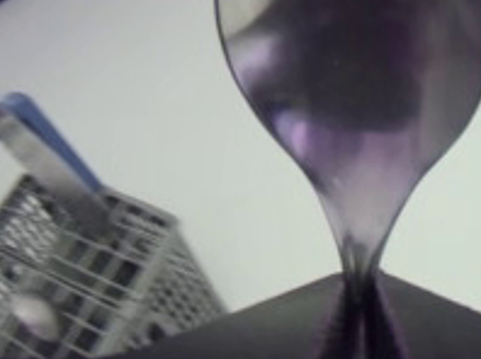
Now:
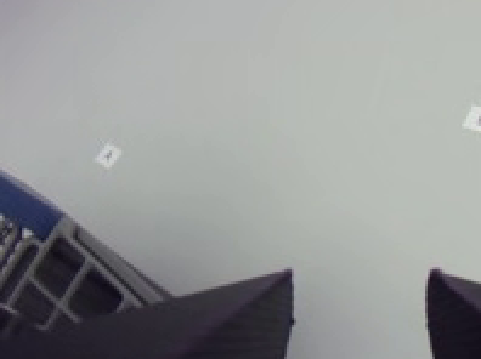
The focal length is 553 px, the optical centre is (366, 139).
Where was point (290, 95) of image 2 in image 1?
[207, 152]
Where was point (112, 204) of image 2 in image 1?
hidden
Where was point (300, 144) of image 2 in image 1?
[215, 179]
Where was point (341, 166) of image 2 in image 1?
[241, 188]
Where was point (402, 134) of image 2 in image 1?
[277, 168]
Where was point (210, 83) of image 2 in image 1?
[153, 148]
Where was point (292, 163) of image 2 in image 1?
[211, 190]
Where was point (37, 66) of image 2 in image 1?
hidden
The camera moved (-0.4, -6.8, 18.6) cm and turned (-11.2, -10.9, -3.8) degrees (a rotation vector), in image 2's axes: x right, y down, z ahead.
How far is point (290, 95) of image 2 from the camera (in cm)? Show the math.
Same point in image 1: (207, 152)
Lens distortion: small
Corrected for the turn = (207, 152) rotated by (11.2, 10.9, 3.8) degrees = (318, 37)
Shift in y = 37 - 95 = -58 px
Pixels from centre = 37 - 139 = -102 px
Depth = (focal length × move down - pixels from centre × move ahead) / shift = (553 × (-6.8) - (-102) × 18.6) / (-58) = (-3760.4 - (-1897.2)) / (-58) = -1863.2 / (-58) = 32.1 cm
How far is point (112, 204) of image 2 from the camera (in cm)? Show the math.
Same point in image 1: hidden, so can't triangulate
Depth ≈ 30.9 cm
